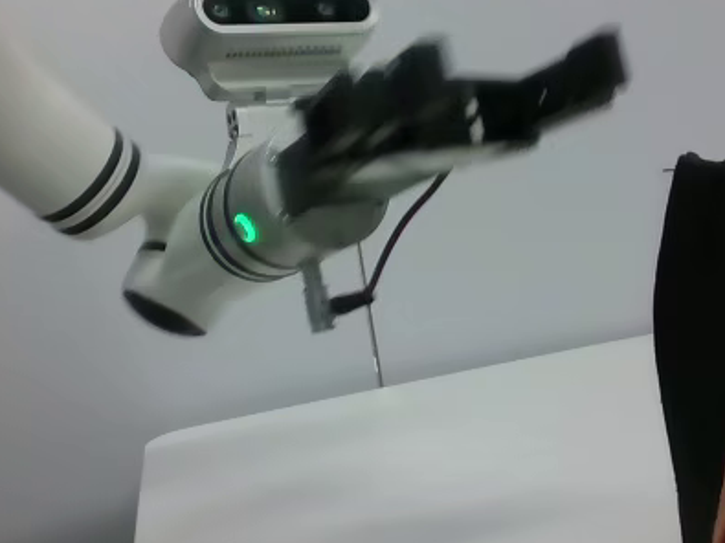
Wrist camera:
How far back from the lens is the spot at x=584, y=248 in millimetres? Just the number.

919

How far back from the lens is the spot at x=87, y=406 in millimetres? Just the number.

882

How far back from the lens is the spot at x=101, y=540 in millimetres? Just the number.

898

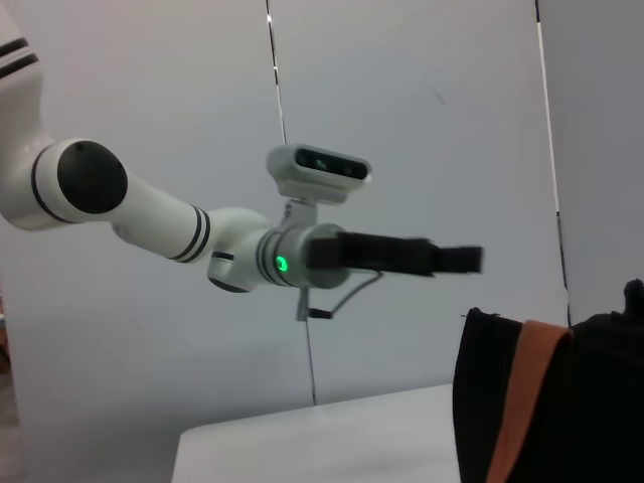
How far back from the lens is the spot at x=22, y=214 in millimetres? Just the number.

479

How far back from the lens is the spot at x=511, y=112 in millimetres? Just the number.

925

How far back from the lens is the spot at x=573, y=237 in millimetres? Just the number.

922

